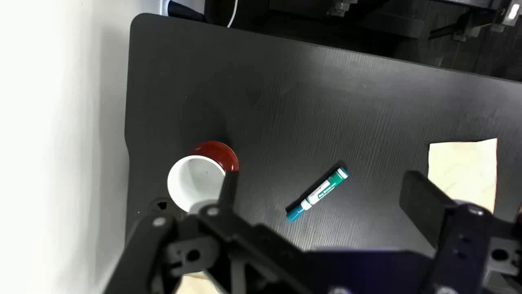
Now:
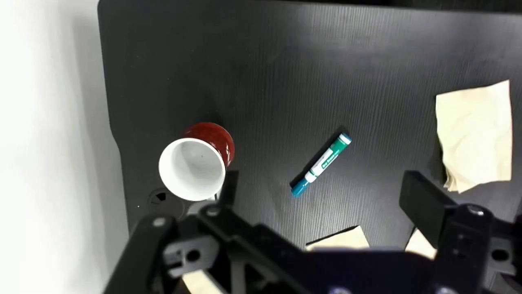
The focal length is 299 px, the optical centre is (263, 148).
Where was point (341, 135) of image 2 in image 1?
[339, 169]
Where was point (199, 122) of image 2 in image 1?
[208, 140]
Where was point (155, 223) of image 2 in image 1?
on the gripper
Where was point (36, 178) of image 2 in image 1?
[46, 174]
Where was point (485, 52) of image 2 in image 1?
[477, 110]
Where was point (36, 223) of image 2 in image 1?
[38, 217]
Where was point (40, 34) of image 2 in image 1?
[73, 42]
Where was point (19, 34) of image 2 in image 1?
[55, 41]
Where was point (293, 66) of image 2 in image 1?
[303, 101]
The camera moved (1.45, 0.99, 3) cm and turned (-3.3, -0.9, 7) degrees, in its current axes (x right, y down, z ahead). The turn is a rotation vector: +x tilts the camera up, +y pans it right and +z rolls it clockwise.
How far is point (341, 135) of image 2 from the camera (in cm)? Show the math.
Same point in image 1: (339, 169)
Lens distortion: small
Corrected for the turn = (339, 169) rotated by (3.3, 0.9, -7) degrees = (345, 142)
Disparity in y = 142 - 135 = 7 px, too small to triangulate
Estimated depth ≈ 46.2 cm
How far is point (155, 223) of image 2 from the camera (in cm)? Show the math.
Same point in image 1: it moves with the camera, so can't triangulate
Estimated depth ≈ 10.5 cm
